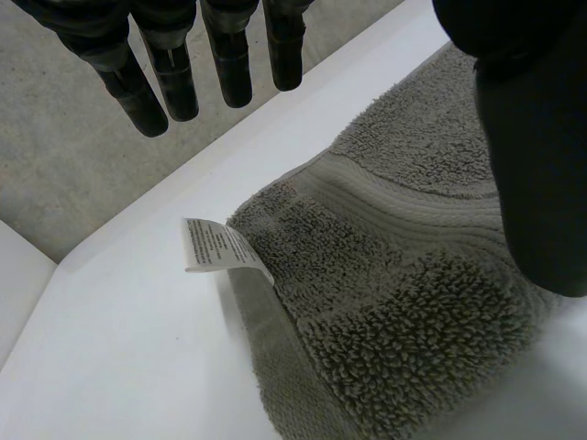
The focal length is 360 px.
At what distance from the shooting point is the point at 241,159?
0.433 meters

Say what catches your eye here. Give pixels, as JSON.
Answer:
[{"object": "white label", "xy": [215, 247]}]

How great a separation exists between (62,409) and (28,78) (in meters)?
0.474

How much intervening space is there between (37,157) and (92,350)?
401 millimetres

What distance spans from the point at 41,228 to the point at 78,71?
0.256 metres

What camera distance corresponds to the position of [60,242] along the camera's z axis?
59.4 cm

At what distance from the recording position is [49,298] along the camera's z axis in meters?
0.458

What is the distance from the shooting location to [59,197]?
0.571 m

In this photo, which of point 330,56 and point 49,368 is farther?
point 330,56

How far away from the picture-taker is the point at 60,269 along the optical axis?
54.1 cm

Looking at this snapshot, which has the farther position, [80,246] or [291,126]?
[80,246]

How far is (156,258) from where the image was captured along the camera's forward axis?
1.127ft

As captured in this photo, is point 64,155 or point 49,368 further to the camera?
point 64,155

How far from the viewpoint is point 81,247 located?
57.8 cm

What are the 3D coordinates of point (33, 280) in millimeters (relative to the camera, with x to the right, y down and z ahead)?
(-371, 81, 507)

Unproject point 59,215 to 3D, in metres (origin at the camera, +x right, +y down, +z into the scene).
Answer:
(-0.383, -0.012, 0.581)

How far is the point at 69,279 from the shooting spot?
473 mm

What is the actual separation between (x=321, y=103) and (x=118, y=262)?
0.297m
